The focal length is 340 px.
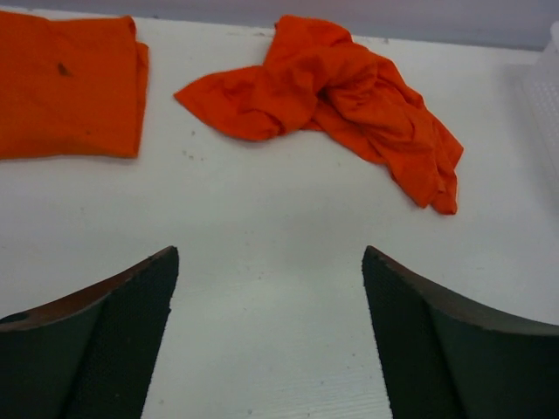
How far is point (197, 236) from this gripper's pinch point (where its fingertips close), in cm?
28.8

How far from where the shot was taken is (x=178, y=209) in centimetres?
42.5

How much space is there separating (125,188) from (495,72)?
0.68 m

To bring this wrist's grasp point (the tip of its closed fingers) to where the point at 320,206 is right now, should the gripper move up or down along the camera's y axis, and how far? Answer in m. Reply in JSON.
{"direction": "up", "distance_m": 0.032}

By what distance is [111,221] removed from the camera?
1.322 feet

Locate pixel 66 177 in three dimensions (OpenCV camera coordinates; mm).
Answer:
(-264, -42, 408)

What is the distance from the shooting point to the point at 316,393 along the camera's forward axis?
384mm

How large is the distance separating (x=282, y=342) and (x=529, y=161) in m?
0.53

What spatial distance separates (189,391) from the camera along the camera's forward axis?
1.178 ft

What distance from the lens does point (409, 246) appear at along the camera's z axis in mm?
476

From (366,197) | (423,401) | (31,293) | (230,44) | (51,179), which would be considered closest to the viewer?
(423,401)

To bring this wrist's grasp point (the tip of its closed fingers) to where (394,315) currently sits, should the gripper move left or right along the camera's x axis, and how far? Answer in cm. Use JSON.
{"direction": "right", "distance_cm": 4.3}

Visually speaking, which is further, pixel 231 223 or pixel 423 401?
pixel 231 223

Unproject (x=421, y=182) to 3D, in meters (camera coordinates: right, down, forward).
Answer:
(0.196, -0.043, 0.487)

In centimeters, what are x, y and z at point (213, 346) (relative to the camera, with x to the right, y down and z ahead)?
(-8.0, 15.1, 37.9)

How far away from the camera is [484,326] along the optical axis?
0.07m

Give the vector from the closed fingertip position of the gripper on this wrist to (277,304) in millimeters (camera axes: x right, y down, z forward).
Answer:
(-1, 86, 262)

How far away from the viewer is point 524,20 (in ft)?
2.15

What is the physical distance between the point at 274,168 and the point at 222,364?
25.5 centimetres

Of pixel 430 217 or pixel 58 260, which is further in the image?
pixel 430 217

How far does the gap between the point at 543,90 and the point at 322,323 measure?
1.840 ft

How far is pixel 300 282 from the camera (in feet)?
1.40

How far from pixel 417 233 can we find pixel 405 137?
0.14 meters

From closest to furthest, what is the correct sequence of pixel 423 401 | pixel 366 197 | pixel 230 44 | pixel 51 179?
1. pixel 423 401
2. pixel 51 179
3. pixel 366 197
4. pixel 230 44

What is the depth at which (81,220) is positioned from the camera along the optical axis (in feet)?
1.30

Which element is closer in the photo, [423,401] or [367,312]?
[423,401]

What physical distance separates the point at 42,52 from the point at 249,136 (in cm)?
28.2
